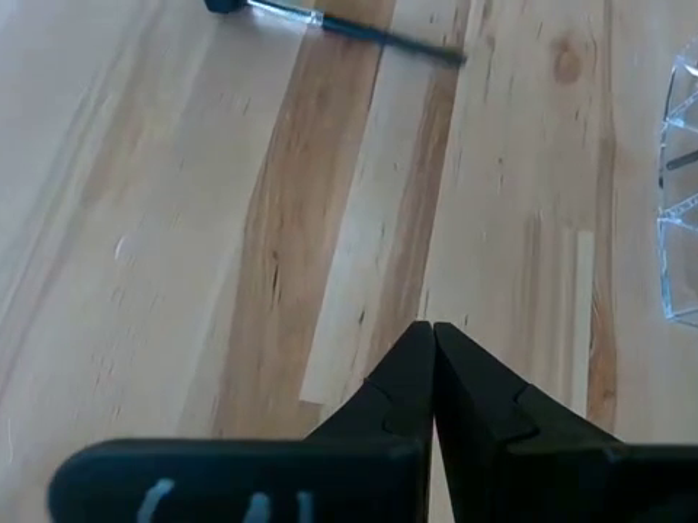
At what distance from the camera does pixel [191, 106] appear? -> approx. 9.5 in
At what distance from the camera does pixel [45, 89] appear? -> approx. 9.3 in
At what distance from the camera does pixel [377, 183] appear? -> approx. 9.4 in
